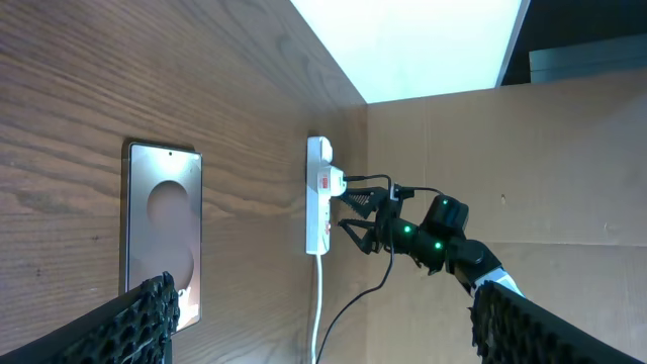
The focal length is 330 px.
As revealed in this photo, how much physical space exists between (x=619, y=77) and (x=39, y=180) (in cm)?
109.6

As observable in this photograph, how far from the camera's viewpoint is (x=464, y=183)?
2.935 ft

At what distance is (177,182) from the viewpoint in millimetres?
290

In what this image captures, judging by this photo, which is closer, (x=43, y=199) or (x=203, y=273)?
(x=43, y=199)

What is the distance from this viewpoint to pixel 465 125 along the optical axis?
0.904 metres

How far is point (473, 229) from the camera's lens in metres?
0.877

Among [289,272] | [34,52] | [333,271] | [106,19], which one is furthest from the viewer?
[333,271]

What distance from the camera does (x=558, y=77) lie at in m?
0.837

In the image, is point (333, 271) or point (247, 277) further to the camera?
point (333, 271)

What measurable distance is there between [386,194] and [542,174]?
0.499 meters

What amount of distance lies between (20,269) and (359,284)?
2.552 ft

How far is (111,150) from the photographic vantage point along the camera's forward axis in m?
0.244

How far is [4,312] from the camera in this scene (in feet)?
0.605

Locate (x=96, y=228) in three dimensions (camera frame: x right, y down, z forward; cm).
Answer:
(-16.4, 3.2, 23.2)

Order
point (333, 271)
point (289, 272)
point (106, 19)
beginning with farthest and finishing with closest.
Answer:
point (333, 271) → point (289, 272) → point (106, 19)

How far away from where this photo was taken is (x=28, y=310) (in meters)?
0.195

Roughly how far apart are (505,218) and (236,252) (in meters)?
0.743

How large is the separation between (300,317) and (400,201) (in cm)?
27.7

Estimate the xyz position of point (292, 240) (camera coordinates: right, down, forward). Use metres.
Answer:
(-0.054, 0.092, 0.524)

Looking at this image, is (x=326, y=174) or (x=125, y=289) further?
(x=326, y=174)

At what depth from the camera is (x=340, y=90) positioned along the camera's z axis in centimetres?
76.3

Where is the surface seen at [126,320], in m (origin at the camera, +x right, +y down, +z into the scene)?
(-0.045, 0.031, 0.074)

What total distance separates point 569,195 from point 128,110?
943 mm
